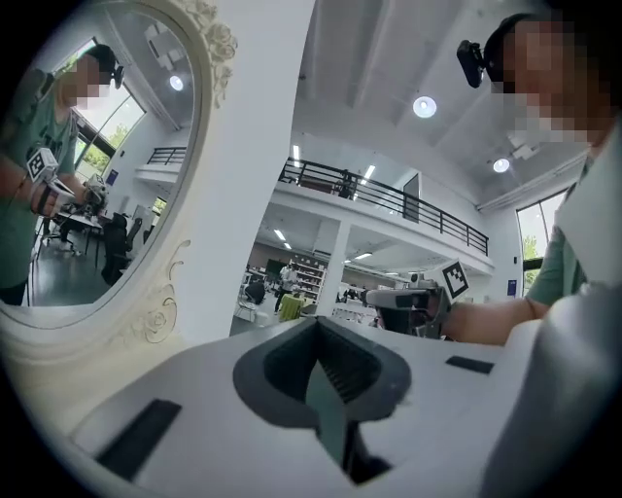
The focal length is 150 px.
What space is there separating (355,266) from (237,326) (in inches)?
176.46

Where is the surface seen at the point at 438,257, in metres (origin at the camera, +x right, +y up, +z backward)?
(3.231, -0.255, -3.080)

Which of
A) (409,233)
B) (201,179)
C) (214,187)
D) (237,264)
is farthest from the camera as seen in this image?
(409,233)

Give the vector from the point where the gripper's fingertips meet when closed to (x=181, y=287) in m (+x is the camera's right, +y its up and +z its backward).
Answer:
(-0.385, -0.062, -0.221)

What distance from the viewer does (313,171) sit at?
327.7 centimetres

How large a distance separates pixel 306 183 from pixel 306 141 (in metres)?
2.205

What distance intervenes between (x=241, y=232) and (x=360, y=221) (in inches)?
101.88

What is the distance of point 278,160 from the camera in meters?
0.898

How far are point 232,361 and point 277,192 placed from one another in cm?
322.7

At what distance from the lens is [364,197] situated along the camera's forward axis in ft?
10.974

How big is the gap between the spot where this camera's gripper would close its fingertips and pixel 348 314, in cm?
376.9

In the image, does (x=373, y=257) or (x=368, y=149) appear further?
(x=373, y=257)

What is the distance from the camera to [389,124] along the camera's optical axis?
10.746 ft

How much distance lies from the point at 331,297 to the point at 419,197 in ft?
11.934

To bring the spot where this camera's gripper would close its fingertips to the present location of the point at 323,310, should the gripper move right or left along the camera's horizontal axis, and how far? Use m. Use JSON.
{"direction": "right", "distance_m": 0.184}

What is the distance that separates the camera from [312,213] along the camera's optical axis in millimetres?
2938

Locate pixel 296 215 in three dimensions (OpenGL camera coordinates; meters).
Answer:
(-0.358, 0.729, -3.288)

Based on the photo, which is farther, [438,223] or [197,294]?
[438,223]

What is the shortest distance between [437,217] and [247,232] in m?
4.495

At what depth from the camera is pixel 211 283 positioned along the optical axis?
505 mm

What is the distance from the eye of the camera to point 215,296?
21.95 inches

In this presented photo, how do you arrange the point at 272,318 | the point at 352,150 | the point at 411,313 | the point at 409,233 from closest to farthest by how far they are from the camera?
the point at 411,313 < the point at 409,233 < the point at 272,318 < the point at 352,150

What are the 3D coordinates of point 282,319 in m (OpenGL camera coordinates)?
(-0.771, -1.841, -3.477)

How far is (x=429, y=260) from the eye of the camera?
349.9cm

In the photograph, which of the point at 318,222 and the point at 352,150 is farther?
the point at 352,150

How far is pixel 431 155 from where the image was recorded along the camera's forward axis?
10.913ft

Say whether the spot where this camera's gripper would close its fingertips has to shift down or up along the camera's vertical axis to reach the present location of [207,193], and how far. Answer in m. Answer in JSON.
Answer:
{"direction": "up", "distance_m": 0.209}
